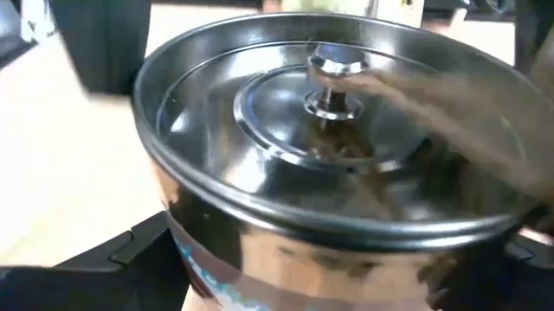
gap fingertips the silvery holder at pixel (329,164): 3 cm.
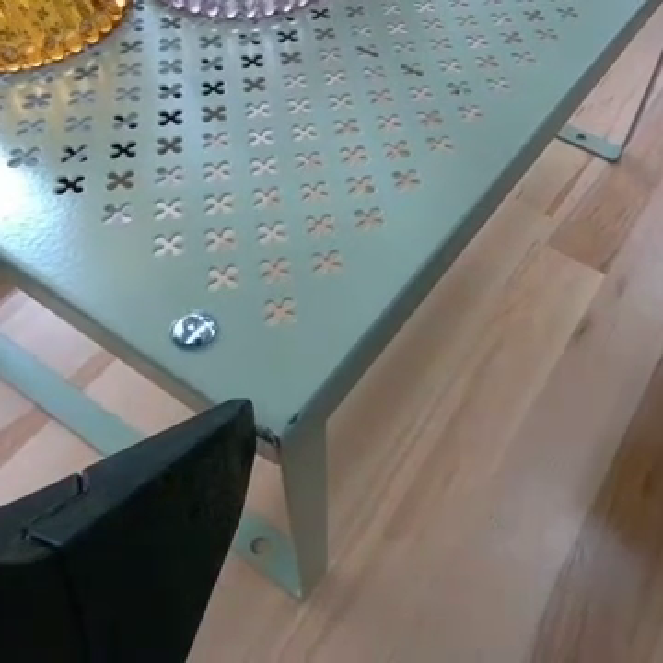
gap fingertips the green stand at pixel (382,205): 6 cm.
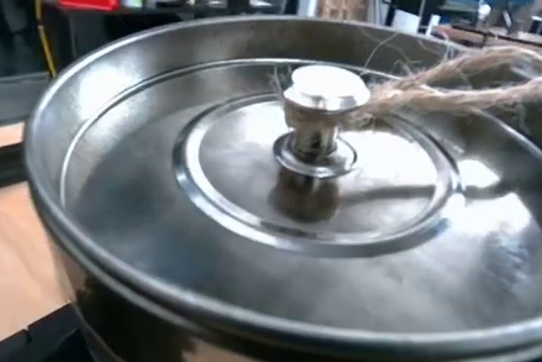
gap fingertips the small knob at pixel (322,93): 5 cm.
